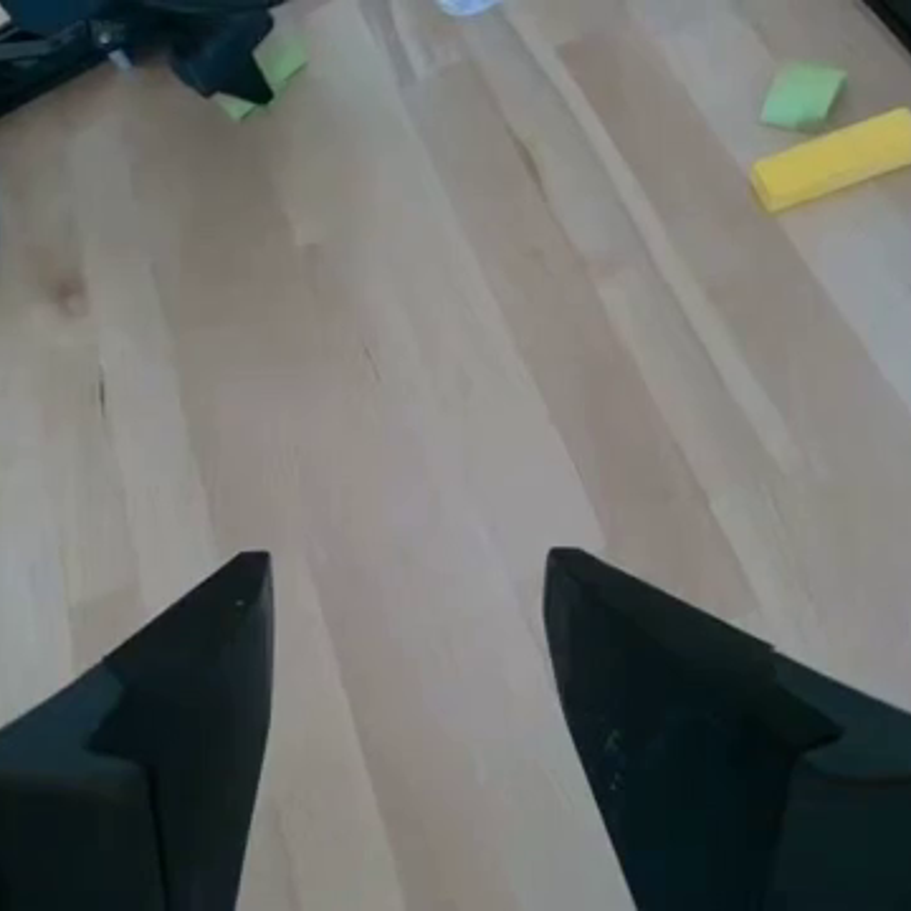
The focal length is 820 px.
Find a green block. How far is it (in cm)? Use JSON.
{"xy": [805, 89], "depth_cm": 41.8}
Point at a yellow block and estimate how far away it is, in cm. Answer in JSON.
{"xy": [874, 148], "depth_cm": 39.3}
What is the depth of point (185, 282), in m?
0.519
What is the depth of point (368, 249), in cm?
48.3
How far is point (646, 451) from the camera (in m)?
0.389
